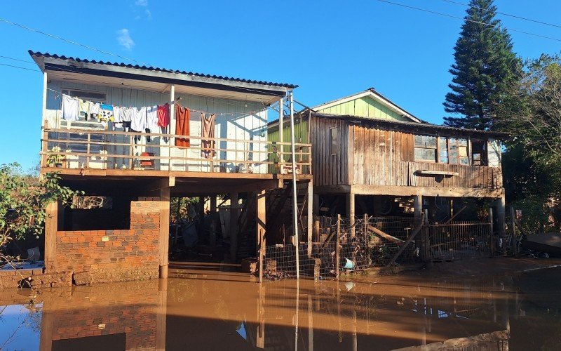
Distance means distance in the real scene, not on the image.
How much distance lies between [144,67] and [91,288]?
21.2 ft

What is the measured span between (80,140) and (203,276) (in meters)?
5.60

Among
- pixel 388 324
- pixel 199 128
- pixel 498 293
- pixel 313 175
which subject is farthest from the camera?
pixel 313 175

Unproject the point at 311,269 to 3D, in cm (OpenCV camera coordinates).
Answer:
(97, 299, 1305)

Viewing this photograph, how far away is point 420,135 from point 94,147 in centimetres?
1217

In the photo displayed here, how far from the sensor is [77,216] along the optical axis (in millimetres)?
17594

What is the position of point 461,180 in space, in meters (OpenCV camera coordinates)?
(7.65, 0.19, 17.27)

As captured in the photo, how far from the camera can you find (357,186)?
1485 cm

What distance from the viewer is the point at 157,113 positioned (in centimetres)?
1283

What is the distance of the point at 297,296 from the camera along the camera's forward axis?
34.0ft

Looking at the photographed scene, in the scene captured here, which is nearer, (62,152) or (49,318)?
(49,318)

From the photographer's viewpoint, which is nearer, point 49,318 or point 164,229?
point 49,318

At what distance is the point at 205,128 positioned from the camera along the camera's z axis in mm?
14008

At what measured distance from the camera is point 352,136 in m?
15.1

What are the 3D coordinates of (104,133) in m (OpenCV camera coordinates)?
(-4.88, -1.15, 11.33)

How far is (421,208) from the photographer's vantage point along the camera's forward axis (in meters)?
16.0

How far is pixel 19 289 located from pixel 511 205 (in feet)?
68.0

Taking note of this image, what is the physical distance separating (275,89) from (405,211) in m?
11.4

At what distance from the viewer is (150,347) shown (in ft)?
21.7

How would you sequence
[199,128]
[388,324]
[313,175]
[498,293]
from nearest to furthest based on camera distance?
[388,324] < [498,293] < [199,128] < [313,175]

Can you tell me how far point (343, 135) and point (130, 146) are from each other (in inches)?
296

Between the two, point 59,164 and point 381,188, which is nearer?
point 59,164

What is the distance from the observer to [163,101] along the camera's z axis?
1385cm
